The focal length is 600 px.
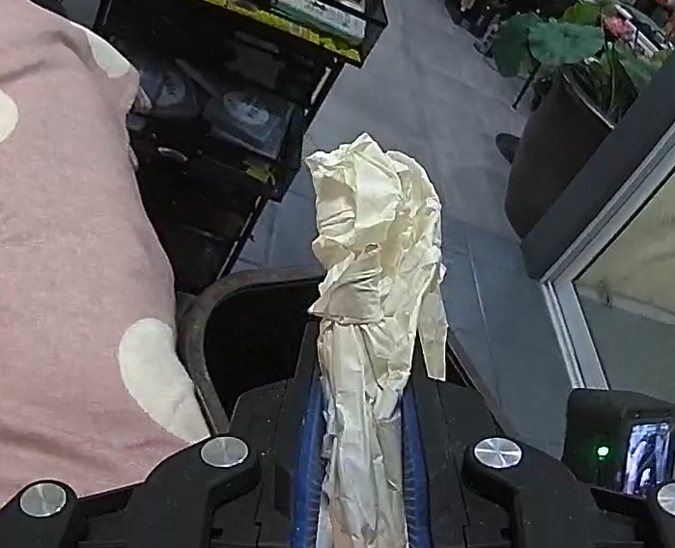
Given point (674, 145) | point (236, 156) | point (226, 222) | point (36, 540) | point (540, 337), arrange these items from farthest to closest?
point (540, 337)
point (674, 145)
point (226, 222)
point (236, 156)
point (36, 540)

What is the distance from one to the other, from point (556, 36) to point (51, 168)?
6.401 feet

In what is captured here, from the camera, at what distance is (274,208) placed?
4.966 feet

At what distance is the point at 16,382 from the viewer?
211mm

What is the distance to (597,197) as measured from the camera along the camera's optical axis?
1.564 meters

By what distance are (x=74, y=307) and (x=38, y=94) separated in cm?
15.2

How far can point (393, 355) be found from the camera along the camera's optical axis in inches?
4.46

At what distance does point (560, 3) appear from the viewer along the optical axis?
3.205 m

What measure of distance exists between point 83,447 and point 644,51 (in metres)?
2.595

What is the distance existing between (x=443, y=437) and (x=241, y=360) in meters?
0.367

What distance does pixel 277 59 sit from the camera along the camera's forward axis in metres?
0.792

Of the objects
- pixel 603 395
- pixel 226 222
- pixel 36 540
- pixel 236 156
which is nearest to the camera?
pixel 36 540

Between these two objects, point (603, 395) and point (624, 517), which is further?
point (603, 395)

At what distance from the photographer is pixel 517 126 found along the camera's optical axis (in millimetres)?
2990

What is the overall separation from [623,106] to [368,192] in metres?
2.135

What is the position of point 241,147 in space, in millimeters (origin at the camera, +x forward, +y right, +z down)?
(799, -133, -173)

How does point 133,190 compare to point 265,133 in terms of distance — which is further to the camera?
point 265,133

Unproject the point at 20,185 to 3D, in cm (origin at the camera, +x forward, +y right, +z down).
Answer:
(27.1, -16.3, -4.0)

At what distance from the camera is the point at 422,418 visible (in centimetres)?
9.5

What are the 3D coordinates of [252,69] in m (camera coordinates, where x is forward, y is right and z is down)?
(0.802, -0.123, -0.287)

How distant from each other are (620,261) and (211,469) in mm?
1792

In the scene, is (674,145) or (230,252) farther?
(674,145)

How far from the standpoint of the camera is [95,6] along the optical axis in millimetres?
1091
